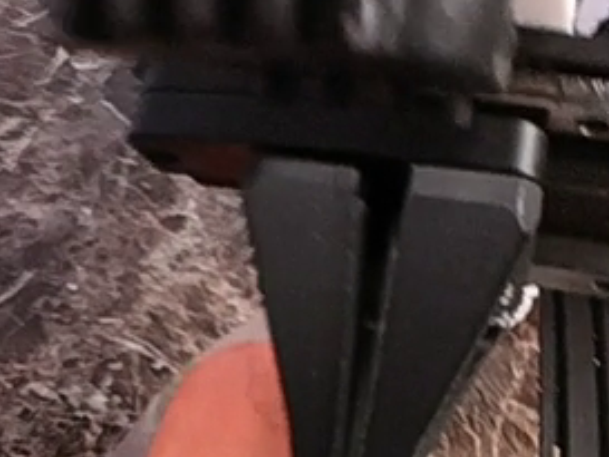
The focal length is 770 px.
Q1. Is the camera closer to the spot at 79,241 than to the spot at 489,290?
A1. nope

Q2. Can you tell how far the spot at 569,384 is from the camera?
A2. 443 mm

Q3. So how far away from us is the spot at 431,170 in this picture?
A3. 114 mm

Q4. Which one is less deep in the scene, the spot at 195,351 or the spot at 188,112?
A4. the spot at 188,112

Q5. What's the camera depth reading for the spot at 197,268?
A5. 453 mm

